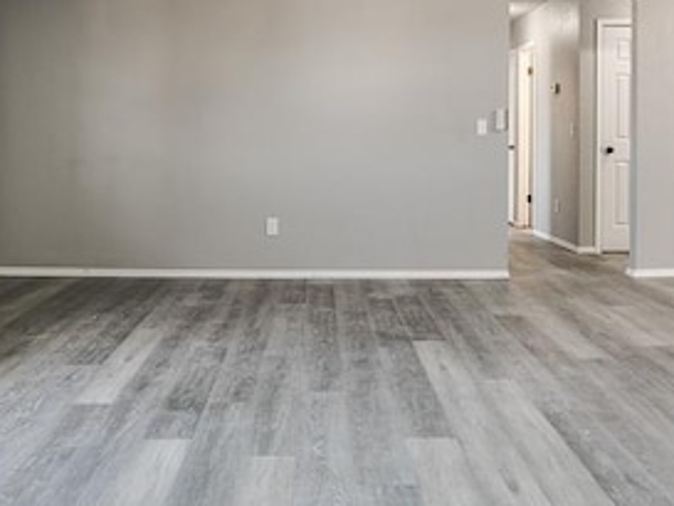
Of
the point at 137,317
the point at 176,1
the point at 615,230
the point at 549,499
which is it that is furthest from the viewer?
the point at 615,230

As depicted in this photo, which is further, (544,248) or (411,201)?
(544,248)

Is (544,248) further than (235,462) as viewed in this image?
Yes

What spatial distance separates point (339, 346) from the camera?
12.2ft

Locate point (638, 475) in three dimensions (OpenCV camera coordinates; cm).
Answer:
(93, 66, 236)

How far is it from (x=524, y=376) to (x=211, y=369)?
138cm

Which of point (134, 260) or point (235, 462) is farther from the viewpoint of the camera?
point (134, 260)

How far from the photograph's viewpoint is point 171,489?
2.29m

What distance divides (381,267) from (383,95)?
1.28m

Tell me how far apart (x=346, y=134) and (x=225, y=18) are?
48.8 inches

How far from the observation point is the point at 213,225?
5.43 m

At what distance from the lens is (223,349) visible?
369 centimetres

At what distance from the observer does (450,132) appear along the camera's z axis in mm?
5302

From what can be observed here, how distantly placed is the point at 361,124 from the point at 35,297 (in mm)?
2479

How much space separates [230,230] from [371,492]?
3.40 meters

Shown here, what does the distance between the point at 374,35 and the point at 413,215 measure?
137 cm

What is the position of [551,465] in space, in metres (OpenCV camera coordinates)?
(0.68, 0.65, 2.43)

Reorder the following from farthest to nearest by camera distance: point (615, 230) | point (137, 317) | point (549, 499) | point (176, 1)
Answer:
point (615, 230) > point (176, 1) > point (137, 317) > point (549, 499)

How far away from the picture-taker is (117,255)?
5.50 meters

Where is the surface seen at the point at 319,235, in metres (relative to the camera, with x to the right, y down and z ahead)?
(-0.12, -0.16, 5.43)

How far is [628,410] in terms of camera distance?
2.87m

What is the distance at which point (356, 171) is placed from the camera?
17.6 ft

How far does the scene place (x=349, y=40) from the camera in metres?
5.21
